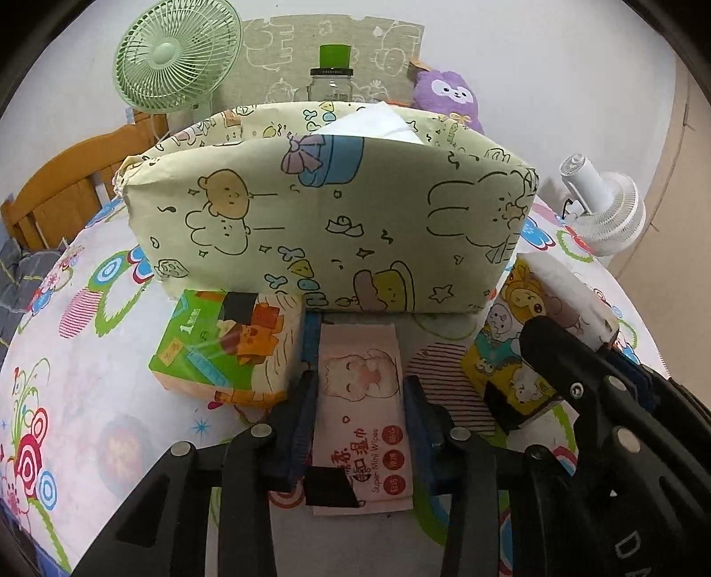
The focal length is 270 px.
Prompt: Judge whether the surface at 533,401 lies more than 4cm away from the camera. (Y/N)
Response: Y

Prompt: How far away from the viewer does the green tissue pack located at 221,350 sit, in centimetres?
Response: 10.8cm

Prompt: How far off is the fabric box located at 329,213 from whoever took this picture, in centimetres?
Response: 10.3cm

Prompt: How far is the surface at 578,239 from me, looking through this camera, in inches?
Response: 10.7in

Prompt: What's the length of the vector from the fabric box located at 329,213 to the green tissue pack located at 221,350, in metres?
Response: 0.074m

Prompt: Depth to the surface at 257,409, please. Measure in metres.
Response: 0.115m

